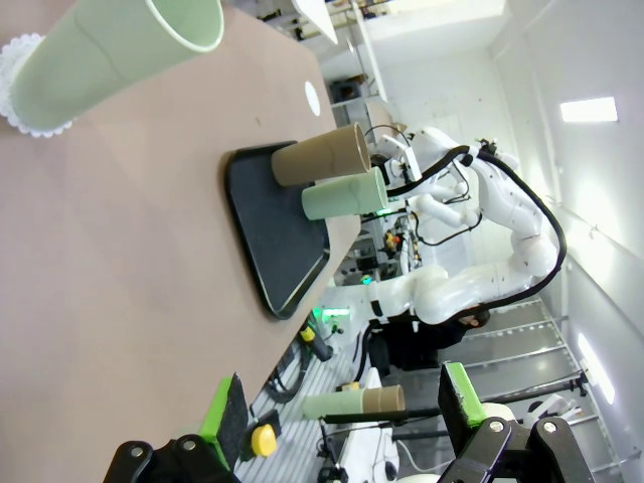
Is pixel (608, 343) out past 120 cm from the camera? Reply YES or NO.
YES
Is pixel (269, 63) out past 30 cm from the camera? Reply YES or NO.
YES
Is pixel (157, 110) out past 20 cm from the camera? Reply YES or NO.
YES
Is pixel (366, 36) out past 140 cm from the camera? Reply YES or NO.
YES
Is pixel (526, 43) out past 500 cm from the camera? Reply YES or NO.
NO
